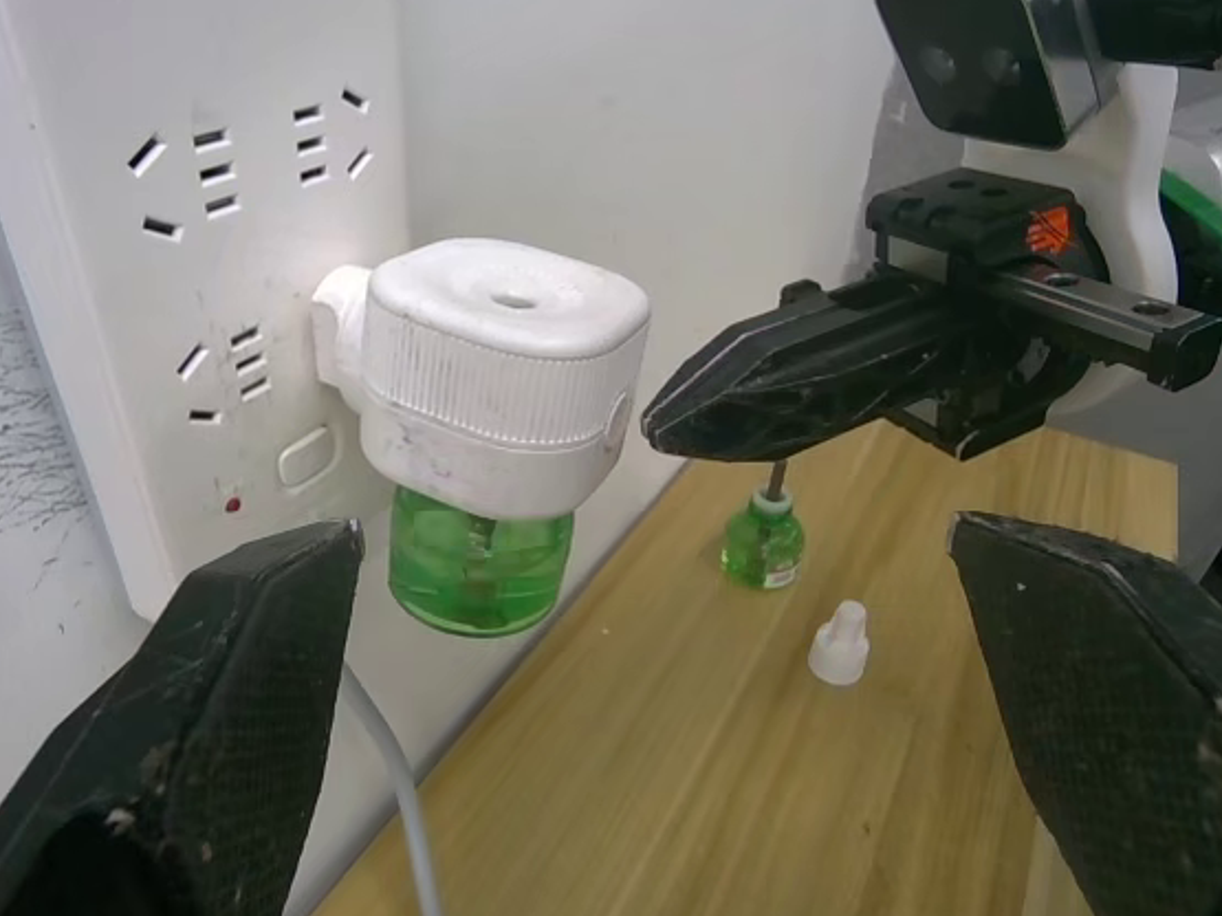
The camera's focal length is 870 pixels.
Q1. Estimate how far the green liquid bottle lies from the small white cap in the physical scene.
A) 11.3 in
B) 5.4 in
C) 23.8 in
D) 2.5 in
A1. A

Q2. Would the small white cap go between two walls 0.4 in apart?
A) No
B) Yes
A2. A

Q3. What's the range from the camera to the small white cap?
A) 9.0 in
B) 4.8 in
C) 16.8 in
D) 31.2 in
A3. C

